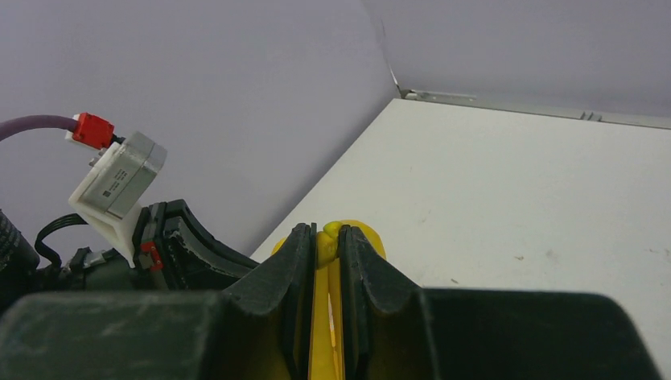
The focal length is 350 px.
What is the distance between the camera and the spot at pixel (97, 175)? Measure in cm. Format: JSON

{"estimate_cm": 18.3}

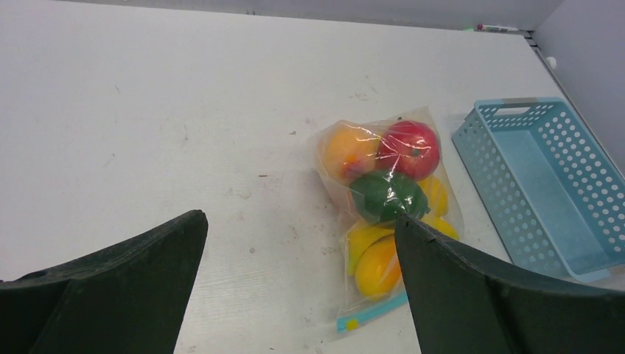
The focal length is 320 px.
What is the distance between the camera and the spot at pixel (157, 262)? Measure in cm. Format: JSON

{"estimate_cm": 10.2}

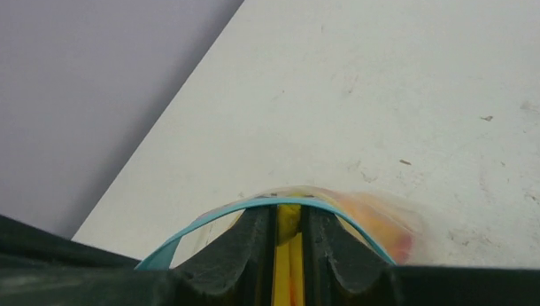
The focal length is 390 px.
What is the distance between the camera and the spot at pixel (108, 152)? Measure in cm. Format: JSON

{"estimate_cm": 59.6}

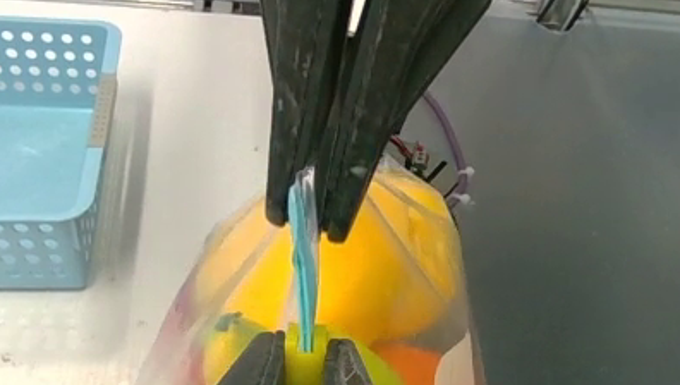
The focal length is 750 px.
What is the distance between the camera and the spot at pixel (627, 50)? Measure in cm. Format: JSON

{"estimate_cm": 81.7}

